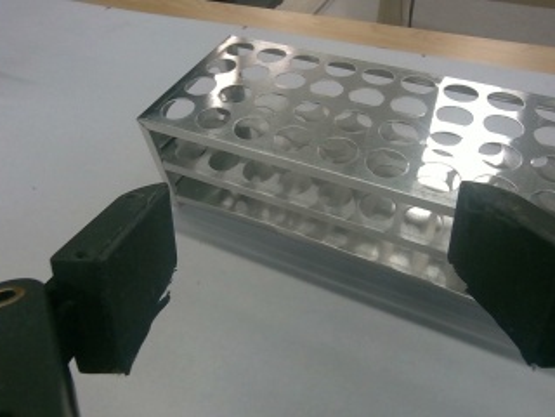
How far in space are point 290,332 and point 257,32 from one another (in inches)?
13.62

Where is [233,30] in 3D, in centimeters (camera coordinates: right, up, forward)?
(-5.0, 20.2, 42.8)

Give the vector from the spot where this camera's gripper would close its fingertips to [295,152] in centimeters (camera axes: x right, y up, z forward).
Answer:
(-0.3, 3.3, 6.7)

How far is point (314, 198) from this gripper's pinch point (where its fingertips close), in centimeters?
8.1

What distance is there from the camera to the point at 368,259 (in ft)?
0.67

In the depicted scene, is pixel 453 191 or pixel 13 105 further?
pixel 13 105

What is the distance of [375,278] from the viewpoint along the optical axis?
0.708ft

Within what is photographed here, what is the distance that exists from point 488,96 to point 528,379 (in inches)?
5.69

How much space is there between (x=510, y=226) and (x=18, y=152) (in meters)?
0.35

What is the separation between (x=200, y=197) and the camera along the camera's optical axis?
24.8cm

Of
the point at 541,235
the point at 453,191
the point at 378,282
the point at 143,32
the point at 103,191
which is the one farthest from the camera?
the point at 143,32

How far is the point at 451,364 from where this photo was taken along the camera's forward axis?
18.3 cm

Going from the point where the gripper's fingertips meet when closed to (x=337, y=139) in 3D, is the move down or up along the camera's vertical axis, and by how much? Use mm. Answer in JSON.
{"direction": "up", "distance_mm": 39}

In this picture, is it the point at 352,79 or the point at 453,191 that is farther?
the point at 352,79

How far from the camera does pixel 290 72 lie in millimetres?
225

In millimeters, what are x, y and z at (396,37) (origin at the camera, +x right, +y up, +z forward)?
(140, 201, 439)

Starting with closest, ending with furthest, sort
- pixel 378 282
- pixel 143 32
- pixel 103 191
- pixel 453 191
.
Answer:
1. pixel 453 191
2. pixel 378 282
3. pixel 103 191
4. pixel 143 32

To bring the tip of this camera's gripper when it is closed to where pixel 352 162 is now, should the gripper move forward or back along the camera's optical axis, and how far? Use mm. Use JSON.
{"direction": "forward", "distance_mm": 59}

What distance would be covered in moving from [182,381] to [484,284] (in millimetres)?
153

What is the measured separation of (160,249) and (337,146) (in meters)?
0.11

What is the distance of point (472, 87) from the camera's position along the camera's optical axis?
20.5 cm

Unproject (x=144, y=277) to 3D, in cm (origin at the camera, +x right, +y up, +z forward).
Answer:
(-2.8, -1.5, 8.1)

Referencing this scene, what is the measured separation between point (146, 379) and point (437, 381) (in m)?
0.14

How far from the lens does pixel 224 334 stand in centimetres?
20.0

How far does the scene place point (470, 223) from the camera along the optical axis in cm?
8.8

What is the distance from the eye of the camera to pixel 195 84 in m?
0.23

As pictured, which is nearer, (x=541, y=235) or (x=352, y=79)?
(x=541, y=235)
